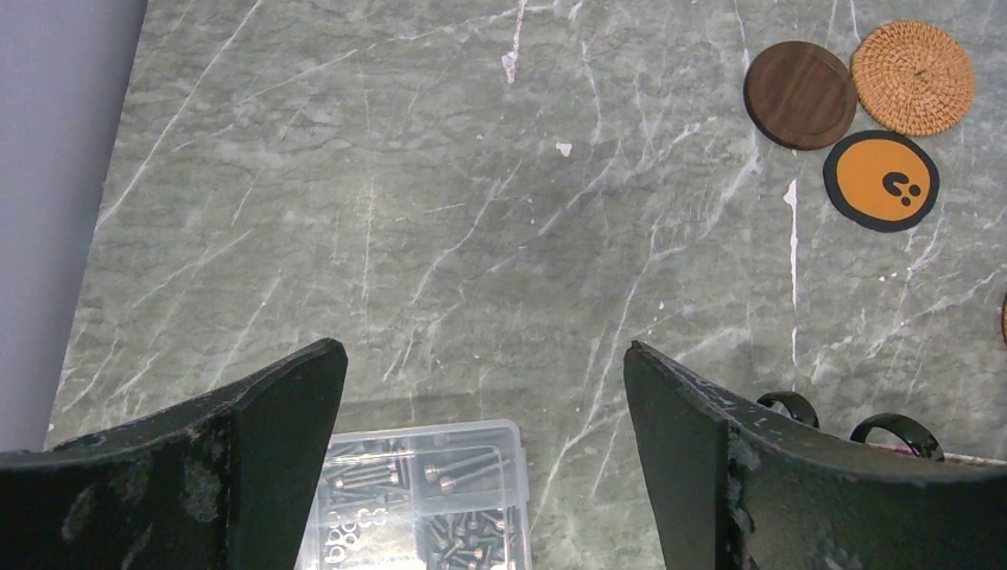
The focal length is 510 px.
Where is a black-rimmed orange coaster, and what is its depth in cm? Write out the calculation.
Location: (882, 181)
Opposite edges: (831, 150), (930, 209)
Span in the image = sqrt((930 - 831)^2 + (209 - 150)^2) = 115 px
Actual span ≈ 8.9 cm
Depth = focal length * actual span / span in the image = 510 * 8.9 / 115 = 39.5 cm
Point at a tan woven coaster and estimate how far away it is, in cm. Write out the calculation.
Location: (911, 65)
Opposite edges: (870, 35), (956, 121)
Span in the image = sqrt((956 - 870)^2 + (121 - 35)^2) = 122 px
Actual span ≈ 9.6 cm
Depth = focal length * actual span / span in the image = 510 * 9.6 / 122 = 40.1 cm
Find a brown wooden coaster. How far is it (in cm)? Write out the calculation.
Location: (798, 80)
Opposite edges: (750, 70), (851, 120)
Span in the image = sqrt((851 - 750)^2 + (120 - 70)^2) = 113 px
Actual span ≈ 8.8 cm
Depth = focal length * actual span / span in the image = 510 * 8.8 / 113 = 39.7 cm
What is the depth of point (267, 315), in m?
0.352
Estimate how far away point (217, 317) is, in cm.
35.0
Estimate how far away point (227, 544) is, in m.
0.087
